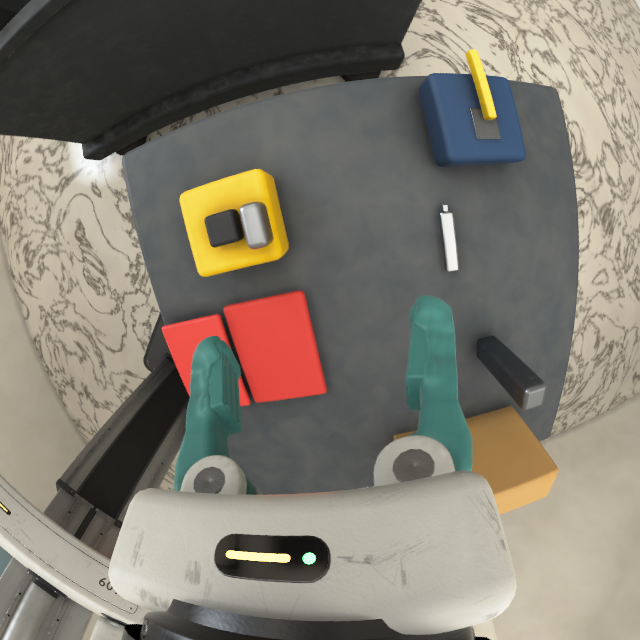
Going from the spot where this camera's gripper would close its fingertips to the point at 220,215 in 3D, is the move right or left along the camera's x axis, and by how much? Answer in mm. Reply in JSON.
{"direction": "left", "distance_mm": 86}

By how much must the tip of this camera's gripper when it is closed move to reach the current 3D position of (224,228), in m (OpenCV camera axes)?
(-0.083, -0.087, 0.124)

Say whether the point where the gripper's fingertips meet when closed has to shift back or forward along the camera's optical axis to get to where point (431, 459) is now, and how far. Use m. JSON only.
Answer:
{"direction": "back", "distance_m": 0.065}

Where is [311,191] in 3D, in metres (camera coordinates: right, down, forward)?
(-0.009, -0.139, 0.306)

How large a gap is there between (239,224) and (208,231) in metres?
0.029

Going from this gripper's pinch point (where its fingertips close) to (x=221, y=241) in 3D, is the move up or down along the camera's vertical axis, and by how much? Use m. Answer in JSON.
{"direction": "up", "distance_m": 0.077}

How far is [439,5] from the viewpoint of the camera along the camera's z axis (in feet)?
2.331

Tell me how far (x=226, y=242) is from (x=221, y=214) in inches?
1.00

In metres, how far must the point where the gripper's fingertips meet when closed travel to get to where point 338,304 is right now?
0.231

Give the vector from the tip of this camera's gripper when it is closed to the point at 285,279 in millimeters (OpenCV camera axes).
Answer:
(-39, -54, 219)

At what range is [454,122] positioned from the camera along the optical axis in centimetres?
22.9

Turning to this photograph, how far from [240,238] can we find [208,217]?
3.5 centimetres

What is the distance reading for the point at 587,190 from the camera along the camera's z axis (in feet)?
3.150

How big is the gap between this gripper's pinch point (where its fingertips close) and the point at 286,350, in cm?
24.3

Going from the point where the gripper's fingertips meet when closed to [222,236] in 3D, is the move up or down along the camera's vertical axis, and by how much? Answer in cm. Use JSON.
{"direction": "up", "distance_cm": 8.1}

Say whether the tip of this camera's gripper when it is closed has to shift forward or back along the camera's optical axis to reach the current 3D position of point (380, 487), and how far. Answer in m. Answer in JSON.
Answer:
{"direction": "back", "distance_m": 0.078}

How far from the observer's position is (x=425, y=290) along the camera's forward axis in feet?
1.121

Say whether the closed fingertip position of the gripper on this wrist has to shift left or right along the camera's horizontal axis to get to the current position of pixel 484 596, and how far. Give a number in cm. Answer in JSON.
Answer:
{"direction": "right", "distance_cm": 2.2}

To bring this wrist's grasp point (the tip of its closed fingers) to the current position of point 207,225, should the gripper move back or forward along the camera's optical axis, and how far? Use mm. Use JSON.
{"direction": "forward", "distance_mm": 124}

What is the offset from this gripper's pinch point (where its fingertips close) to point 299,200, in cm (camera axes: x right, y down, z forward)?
(-2.2, -13.7, 18.7)
